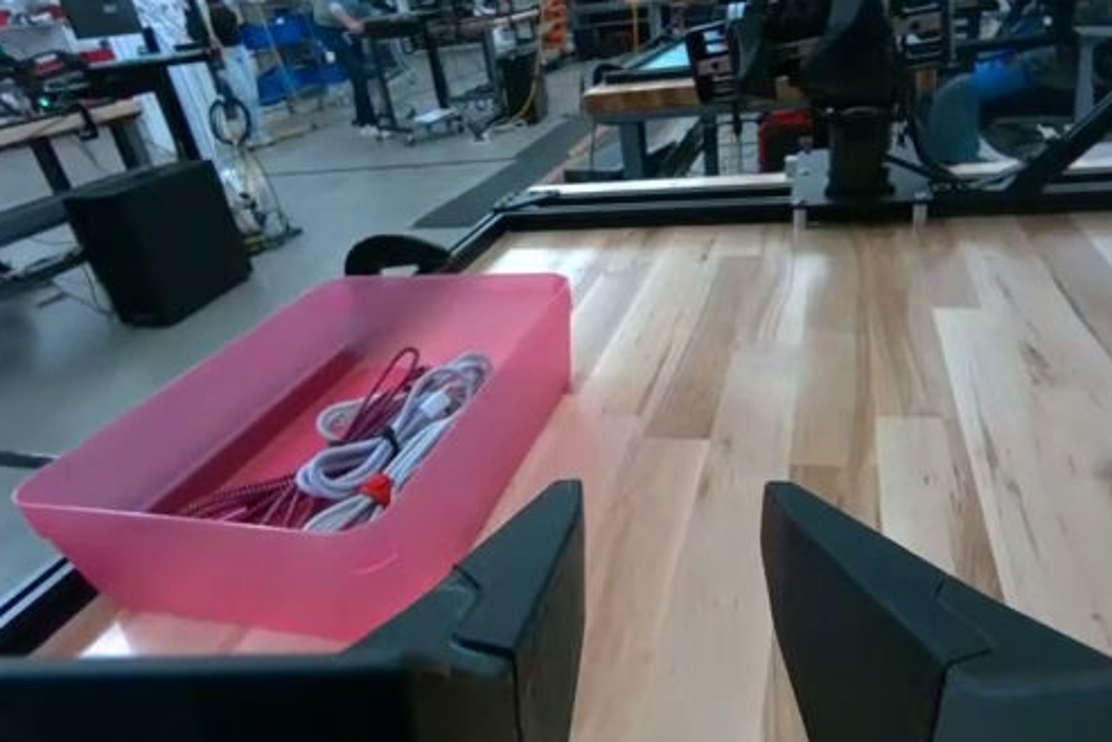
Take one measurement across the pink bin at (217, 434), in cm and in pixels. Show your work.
Real size: about 26.9 cm
Edges: (125, 604), (569, 307)
Size in the image = sqrt((569 - 125)^2 + (604 - 307)^2) = 534 px
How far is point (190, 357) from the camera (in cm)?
266.2
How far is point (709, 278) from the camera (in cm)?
59.5
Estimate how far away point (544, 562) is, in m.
0.078
